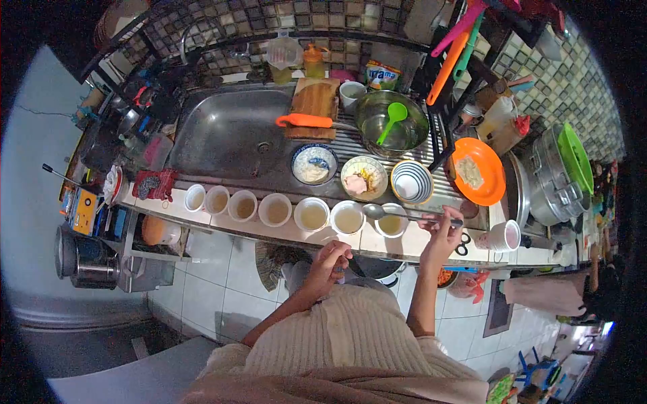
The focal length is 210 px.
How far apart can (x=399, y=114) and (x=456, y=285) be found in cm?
126.4

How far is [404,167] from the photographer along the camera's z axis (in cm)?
48.3

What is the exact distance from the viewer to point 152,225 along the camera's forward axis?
110.5cm

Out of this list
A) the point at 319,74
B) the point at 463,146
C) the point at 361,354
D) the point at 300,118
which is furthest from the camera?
the point at 319,74

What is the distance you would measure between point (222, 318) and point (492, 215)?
166.6 cm

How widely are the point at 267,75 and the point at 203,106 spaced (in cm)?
31.1

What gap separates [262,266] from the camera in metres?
1.355

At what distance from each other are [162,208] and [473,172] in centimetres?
99.1

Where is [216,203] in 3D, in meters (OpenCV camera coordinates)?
(-0.231, -0.011, 0.448)

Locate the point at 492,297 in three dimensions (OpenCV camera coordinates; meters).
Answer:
(1.456, 0.731, 1.104)

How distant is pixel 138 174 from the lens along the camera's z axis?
1.826 ft

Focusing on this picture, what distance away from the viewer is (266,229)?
50.8 cm

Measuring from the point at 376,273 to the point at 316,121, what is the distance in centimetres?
92.5

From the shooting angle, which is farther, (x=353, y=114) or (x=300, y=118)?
(x=353, y=114)

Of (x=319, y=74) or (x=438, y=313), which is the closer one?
(x=319, y=74)

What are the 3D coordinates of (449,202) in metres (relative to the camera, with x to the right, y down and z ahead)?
(0.373, -0.015, 0.489)

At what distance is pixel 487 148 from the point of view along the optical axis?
0.454m

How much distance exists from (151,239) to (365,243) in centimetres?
137.6

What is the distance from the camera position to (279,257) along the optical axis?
4.345ft

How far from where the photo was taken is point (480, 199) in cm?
47.0

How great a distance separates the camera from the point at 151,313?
47.34 inches

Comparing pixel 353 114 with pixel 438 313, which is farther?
pixel 438 313

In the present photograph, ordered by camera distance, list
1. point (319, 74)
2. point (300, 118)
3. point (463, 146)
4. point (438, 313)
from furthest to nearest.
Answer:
point (438, 313) > point (319, 74) > point (463, 146) > point (300, 118)
